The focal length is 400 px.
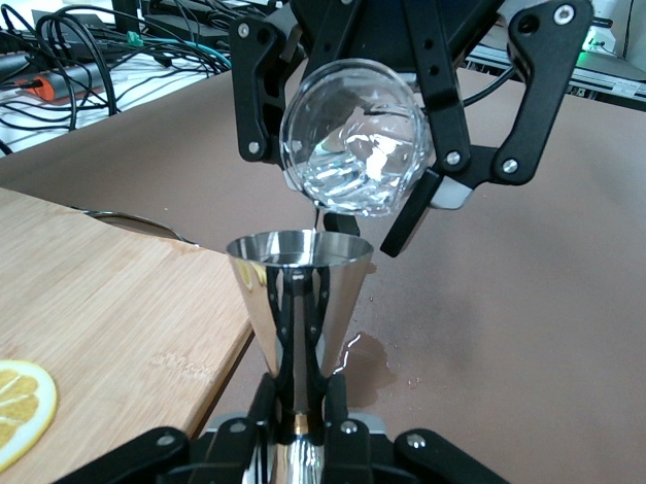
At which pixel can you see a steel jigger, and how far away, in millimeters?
(299, 294), 112 millimeters

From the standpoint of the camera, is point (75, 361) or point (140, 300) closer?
point (75, 361)

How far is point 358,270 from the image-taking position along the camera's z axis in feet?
0.40

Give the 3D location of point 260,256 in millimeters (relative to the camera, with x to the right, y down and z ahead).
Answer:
(-22, 5, 138)

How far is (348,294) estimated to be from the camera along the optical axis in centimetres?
12.1

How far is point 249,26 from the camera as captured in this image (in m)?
0.17

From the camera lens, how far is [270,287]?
0.11 metres

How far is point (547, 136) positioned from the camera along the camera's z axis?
14.7cm

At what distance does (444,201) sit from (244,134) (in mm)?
95

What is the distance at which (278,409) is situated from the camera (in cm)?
14.0

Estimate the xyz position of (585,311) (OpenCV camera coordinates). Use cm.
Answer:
(21.4, 5.7, 32.0)

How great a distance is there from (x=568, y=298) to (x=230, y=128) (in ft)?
1.39

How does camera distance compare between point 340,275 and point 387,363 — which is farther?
point 387,363

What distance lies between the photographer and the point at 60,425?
0.17 metres

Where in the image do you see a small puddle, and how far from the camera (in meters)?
(371, 355), 0.252 meters

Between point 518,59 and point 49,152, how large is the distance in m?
0.42

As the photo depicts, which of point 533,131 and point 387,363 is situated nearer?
point 533,131

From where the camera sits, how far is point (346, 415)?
0.422 ft

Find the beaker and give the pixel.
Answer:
[355, 139]

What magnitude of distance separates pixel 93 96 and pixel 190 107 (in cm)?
12.0
